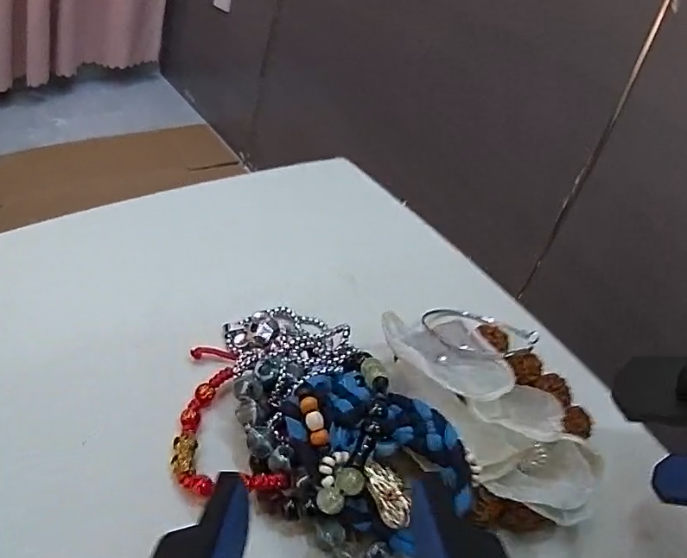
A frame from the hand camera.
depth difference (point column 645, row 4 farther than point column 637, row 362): 31.9 centimeters
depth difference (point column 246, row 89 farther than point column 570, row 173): 57.5 centimeters
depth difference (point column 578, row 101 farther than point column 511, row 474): 38.9 centimeters
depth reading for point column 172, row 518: 14.4 centimeters
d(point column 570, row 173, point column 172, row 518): 57.4 centimeters
